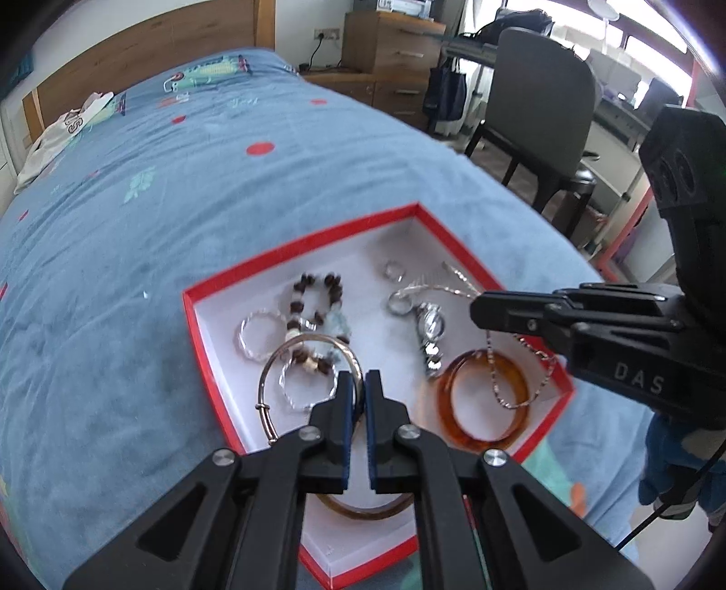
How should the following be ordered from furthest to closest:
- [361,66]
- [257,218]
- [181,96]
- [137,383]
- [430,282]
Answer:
[361,66] > [181,96] > [257,218] > [430,282] > [137,383]

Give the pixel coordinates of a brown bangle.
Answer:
[363, 513]

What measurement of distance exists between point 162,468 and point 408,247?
263 mm

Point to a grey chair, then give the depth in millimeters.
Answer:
(539, 103), 556 millimeters

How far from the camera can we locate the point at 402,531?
0.13 m

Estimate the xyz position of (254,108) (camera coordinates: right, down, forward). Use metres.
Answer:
(-0.239, -0.450, 0.488)

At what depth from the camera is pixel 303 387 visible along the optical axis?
0.576 ft

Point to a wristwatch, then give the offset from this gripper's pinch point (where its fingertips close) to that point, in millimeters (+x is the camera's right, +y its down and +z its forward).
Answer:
(428,326), offset (52, -19, 74)

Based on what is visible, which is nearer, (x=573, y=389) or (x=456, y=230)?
(x=573, y=389)

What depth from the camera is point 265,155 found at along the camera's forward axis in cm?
33.6

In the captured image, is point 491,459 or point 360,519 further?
point 360,519

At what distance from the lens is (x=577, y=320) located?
0.08 metres

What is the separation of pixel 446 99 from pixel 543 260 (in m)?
1.48

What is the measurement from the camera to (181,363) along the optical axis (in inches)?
6.52

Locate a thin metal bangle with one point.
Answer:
(272, 367)

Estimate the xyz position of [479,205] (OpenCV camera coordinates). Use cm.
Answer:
(14.5, -12.0, 29.8)

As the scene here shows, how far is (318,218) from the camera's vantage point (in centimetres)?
26.3

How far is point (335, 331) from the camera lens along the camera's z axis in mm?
197

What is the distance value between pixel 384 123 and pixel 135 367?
54.6cm

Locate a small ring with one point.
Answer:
(394, 268)

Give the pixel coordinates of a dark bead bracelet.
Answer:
[318,290]

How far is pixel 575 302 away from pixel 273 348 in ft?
0.63

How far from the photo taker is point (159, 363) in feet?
0.53
